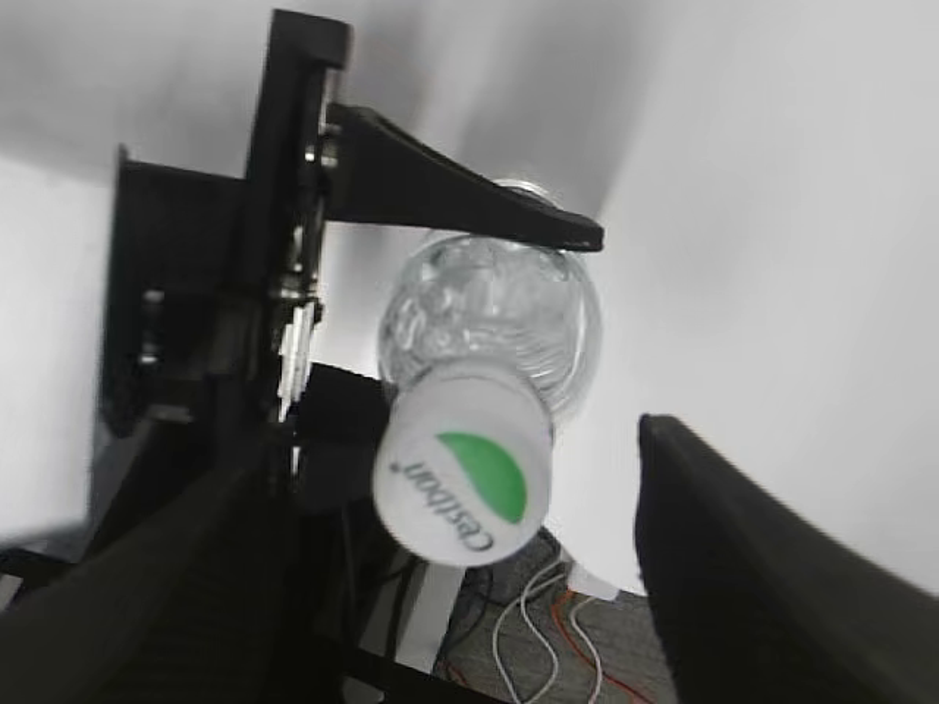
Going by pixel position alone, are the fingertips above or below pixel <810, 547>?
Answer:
The fingertips appear above pixel <810, 547> in the camera image.
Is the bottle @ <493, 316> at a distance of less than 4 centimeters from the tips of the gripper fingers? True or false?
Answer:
False.
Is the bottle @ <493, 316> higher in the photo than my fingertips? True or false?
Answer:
True.
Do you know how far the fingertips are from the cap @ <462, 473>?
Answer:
Approximately 1 millimeter.
